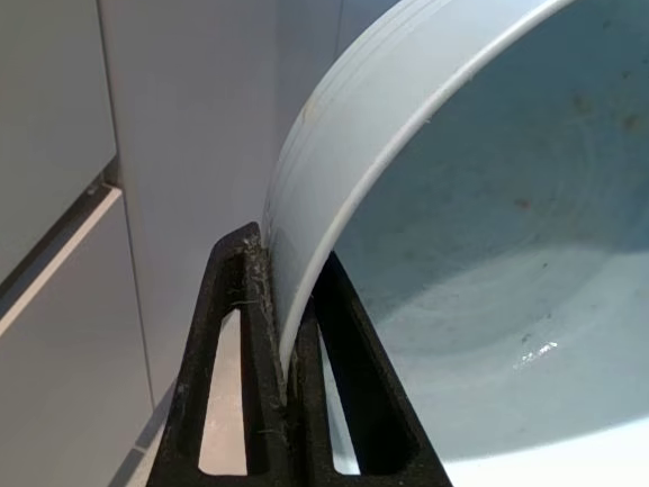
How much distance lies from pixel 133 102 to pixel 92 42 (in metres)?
0.08

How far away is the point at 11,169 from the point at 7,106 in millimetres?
36

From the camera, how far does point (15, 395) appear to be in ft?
1.45

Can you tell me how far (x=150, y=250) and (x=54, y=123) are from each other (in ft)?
0.66

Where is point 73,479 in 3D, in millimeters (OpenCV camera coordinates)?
(-209, 197, 576)

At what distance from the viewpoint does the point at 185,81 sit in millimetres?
553

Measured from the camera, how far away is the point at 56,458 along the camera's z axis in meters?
0.53

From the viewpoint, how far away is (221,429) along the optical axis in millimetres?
801

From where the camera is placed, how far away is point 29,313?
16.92 inches

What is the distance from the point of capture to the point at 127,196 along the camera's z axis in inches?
20.49

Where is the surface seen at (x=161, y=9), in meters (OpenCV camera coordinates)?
(-0.109, -0.154, 0.482)

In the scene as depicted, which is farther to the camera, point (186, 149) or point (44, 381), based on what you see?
point (186, 149)

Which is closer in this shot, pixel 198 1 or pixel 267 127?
pixel 198 1

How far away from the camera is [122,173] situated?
50.4 centimetres

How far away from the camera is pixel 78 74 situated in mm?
409

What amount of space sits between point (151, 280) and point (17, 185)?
0.24 m

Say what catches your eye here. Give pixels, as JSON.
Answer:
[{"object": "emptied dish", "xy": [601, 222]}]
